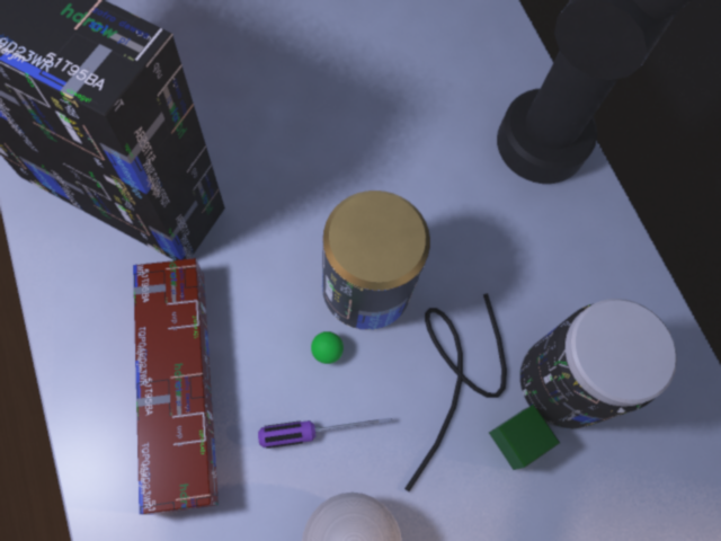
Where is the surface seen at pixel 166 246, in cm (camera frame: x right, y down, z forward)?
(-15.3, -1.9, 52.2)

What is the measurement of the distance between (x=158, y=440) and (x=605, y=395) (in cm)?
30.2

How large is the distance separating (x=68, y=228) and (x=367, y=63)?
30.9 centimetres

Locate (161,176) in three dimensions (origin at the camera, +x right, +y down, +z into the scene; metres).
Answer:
(-0.130, -0.061, 0.433)

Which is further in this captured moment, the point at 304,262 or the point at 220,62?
the point at 220,62

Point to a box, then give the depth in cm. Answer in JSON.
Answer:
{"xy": [106, 120], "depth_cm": 34.7}

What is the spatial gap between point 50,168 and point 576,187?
0.438m

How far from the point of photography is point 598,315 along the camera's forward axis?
0.435 meters

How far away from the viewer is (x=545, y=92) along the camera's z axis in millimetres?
527

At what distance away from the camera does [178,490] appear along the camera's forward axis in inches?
17.84

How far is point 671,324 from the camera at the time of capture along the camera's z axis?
22.01 inches

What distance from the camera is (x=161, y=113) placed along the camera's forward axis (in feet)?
1.294

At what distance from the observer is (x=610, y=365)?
1.391 ft

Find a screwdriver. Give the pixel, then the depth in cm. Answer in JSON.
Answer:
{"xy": [300, 432], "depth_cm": 49.5}

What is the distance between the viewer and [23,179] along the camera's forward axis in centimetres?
56.9

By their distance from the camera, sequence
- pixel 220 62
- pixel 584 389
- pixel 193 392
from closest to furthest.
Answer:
pixel 584 389, pixel 193 392, pixel 220 62

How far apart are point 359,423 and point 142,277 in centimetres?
19.9

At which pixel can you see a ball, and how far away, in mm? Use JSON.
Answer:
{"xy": [327, 347], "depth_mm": 508}

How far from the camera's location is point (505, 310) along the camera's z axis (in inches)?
21.83

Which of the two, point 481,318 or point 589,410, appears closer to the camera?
point 589,410
